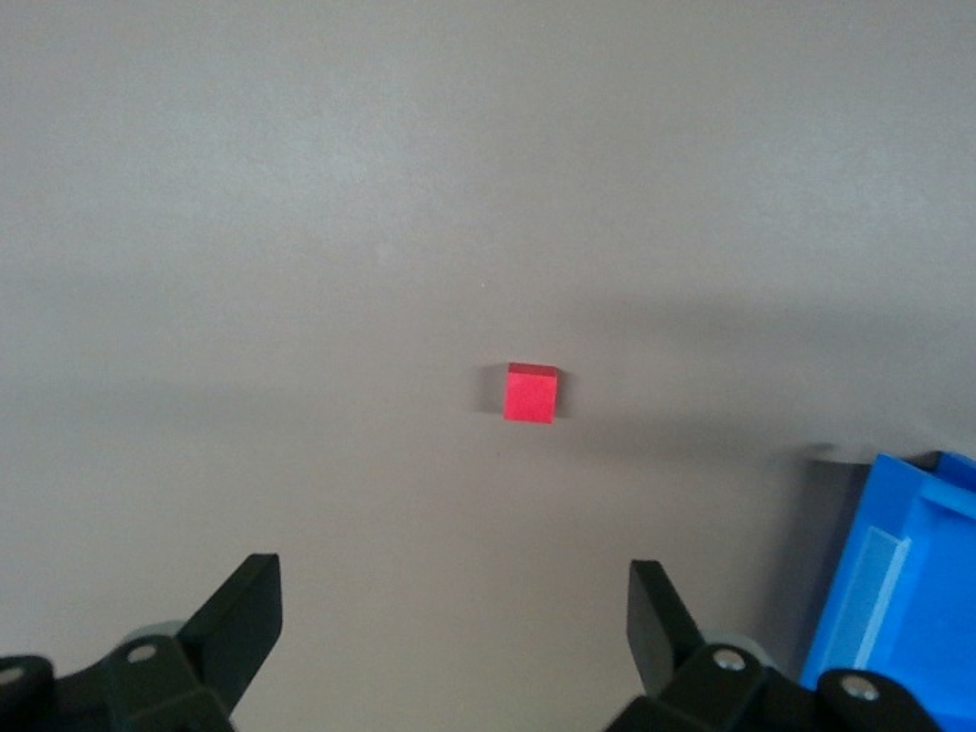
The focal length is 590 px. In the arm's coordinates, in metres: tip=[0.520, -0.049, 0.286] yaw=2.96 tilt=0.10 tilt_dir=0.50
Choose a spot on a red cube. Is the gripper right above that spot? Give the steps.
Red cube: at (529, 388)
Going straight down, the gripper lands at: (504, 409)
Offset right in the image: about 0.018 m
Offset up in the image: about 0.014 m
Image right, in the arm's axes = (cos(yaw), sin(yaw)) = (cos(2.96), sin(2.96)) = (-0.984, 0.181)
Image up, in the arm's axes = (-sin(yaw), cos(yaw)) = (-0.181, -0.984)
Move = offset right * image right + offset up * image up = 0.018 * (-0.984, 0.181) + 0.014 * (-0.181, -0.984) = (-0.020, -0.011) m
New position = tip + move = (0.520, -0.049) + (-0.020, -0.011) = (0.500, -0.060) m
Distance to move = sqrt((-0.020)^2 + (-0.011)^2) = 0.023 m
Lined up (within 0.02 m)? 0.023 >= 0.02, so no
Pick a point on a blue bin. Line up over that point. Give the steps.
Blue bin: at (900, 610)
Going straight down, the gripper lands at: (504, 409)
Offset right in the image: about 0.263 m
Offset up in the image: about -0.136 m
Image right, in the arm's axes = (cos(yaw), sin(yaw)) = (cos(2.96), sin(2.96)) = (-0.984, 0.181)
Image up, in the arm's axes = (-sin(yaw), cos(yaw)) = (-0.181, -0.984)
Move = offset right * image right + offset up * image up = 0.263 * (-0.984, 0.181) + (-0.136) * (-0.181, -0.984) = (-0.234, 0.181) m
New position = tip + move = (0.520, -0.049) + (-0.234, 0.181) = (0.286, 0.132) m
Distance to move = sqrt((-0.234)^2 + 0.181^2) = 0.296 m
Lined up to begin with (within 0.02 m)? 0.296 >= 0.02, so no
